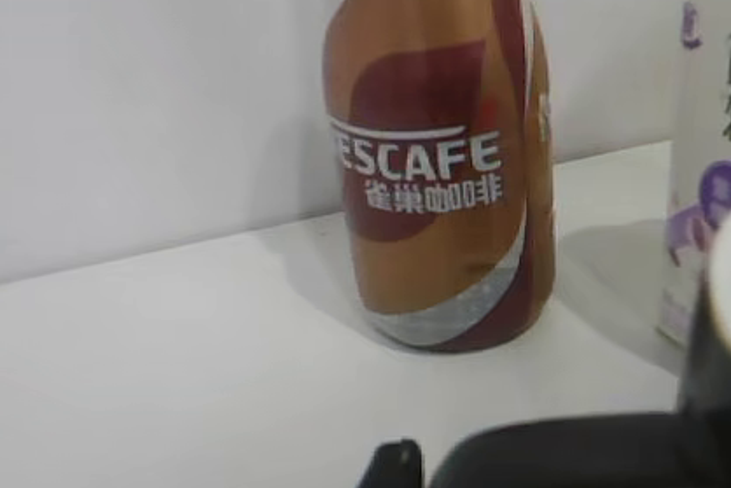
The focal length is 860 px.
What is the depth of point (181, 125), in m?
0.28
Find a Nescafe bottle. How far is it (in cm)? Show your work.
Pixel: (436, 135)
Opposite edges: (330, 125), (547, 113)
Span in pixels = √((547 - 330)² + (125 - 113)²) = 217 px
True span ≈ 5.3 cm
Depth = focal length × true span / span in pixels = 860 × 5.3 / 217 = 21.0 cm
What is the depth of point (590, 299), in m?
0.24
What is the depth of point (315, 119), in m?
0.29
